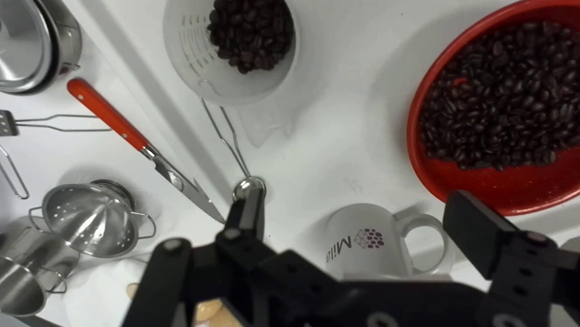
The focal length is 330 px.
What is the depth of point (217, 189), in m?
0.327
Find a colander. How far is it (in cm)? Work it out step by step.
Location: (90, 220)
Opposite edges: (58, 186), (124, 254)
Apparent size = √((124 - 58)² + (254 - 186)²) = 95 px
Actual size ≈ 9.7 cm
Depth = focal length × actual size / apparent size = 330 × 9.7 / 95 = 33.7 cm
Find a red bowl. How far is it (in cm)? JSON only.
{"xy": [521, 193], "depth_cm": 27.8}
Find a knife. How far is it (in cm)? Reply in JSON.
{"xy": [108, 113], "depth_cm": 31.8}
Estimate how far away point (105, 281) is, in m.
0.400
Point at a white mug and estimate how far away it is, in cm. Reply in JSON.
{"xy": [363, 241], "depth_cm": 29.6}
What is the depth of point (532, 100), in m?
0.255
